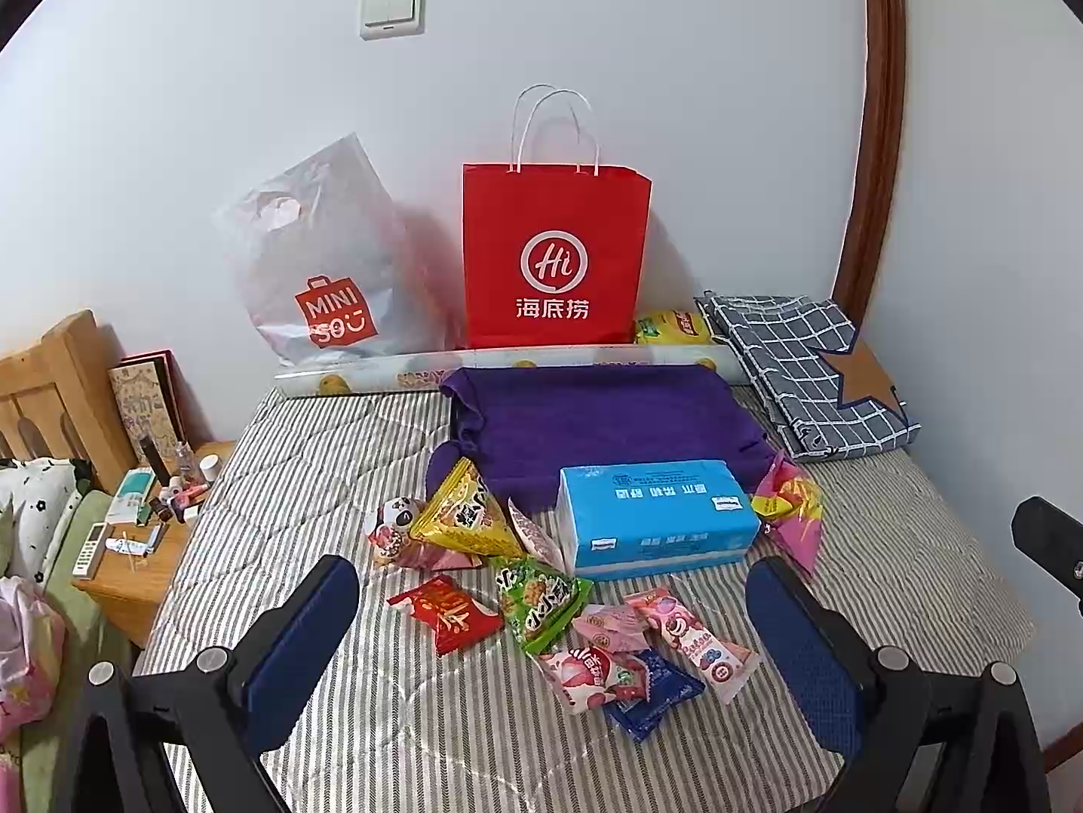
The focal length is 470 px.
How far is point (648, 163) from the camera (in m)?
0.601
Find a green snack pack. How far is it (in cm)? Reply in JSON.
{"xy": [538, 599], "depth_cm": 30.7}
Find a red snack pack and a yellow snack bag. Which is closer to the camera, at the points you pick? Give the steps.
Red snack pack: pixel (458, 620), depth ≈ 30.0 cm
Yellow snack bag: pixel (462, 517), depth ≈ 33.7 cm
Depths: 30.0 < 33.7
Closer: red snack pack
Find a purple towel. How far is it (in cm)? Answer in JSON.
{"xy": [525, 425], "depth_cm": 53.1}
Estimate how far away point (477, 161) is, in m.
0.567
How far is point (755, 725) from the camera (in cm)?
25.9
